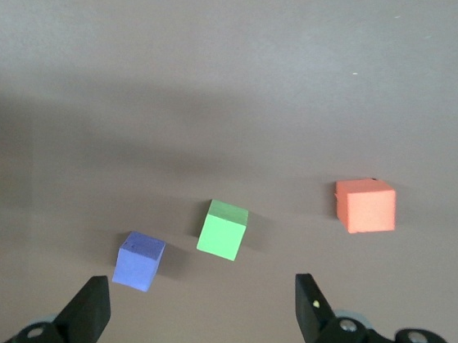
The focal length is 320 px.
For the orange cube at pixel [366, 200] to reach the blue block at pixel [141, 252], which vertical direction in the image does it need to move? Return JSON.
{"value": "down"}
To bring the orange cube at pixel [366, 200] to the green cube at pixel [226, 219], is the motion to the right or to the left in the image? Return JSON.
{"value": "left"}
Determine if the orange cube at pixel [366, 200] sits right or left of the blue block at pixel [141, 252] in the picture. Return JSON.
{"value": "right"}
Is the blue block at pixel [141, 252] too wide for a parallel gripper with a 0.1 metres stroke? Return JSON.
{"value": false}
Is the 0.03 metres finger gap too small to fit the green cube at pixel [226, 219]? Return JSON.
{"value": true}
